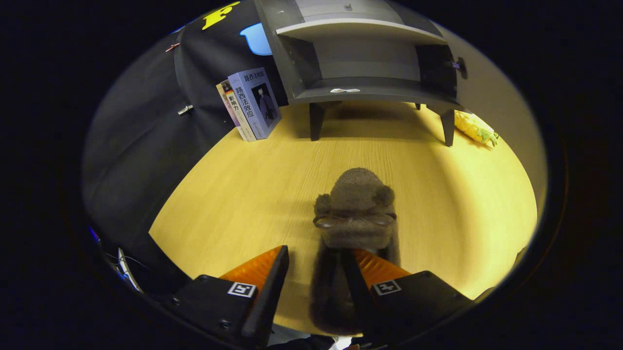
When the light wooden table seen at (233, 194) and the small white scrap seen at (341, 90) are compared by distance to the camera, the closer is the small white scrap.
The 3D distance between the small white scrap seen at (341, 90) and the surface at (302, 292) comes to 38.2 cm.
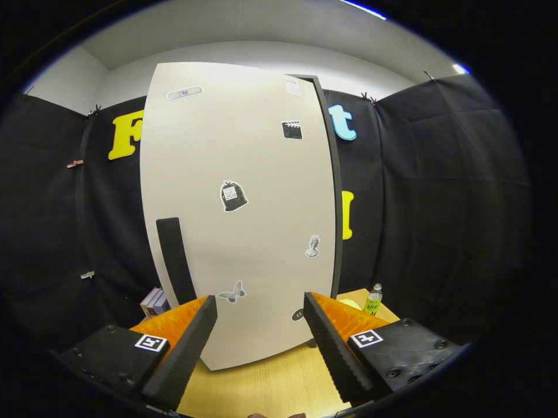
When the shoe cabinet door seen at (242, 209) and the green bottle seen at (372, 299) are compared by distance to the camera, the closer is the shoe cabinet door.
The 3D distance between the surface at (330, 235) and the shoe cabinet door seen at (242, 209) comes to 20.6 cm.
